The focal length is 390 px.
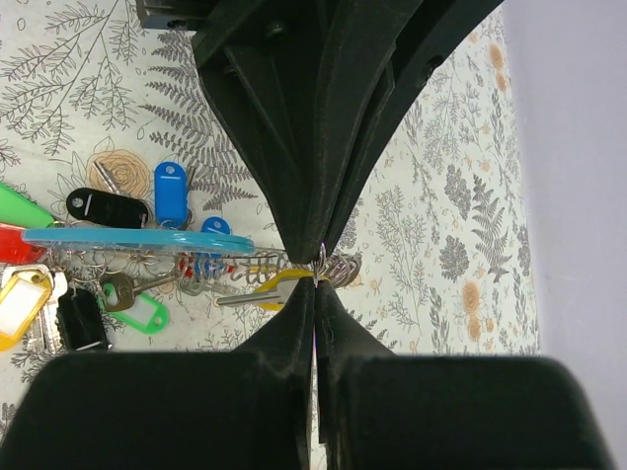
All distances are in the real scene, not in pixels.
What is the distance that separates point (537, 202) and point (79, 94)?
63.8 cm

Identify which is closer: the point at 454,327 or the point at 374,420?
the point at 374,420

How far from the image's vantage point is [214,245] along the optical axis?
0.457ft

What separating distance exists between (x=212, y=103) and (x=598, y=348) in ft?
2.162

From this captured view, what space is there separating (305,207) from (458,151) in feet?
1.441

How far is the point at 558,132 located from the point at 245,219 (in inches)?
21.19

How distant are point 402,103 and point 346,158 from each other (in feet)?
0.077

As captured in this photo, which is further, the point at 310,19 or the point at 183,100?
the point at 183,100

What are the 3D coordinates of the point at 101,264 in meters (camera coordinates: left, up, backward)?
(0.138, -0.019, -0.251)

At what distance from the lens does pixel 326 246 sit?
144mm

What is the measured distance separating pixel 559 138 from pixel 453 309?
344 mm

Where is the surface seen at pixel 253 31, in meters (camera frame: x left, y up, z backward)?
(0.017, 0.057, -0.108)

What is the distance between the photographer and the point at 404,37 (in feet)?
0.326

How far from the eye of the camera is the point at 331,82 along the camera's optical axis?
9.3 centimetres

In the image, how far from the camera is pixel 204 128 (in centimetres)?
30.3

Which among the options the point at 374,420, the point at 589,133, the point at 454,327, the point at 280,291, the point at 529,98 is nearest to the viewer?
the point at 374,420

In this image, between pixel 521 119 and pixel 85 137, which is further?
pixel 521 119

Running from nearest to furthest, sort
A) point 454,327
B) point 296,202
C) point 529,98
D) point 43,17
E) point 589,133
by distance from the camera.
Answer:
point 296,202
point 43,17
point 454,327
point 589,133
point 529,98

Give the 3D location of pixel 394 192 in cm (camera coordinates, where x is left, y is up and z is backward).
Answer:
(-8.9, 4.7, -42.7)

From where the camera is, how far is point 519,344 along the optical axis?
21.97 inches

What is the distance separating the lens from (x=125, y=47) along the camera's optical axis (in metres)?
0.274

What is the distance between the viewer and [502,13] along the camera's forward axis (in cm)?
62.8

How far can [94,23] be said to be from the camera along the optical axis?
0.263 meters
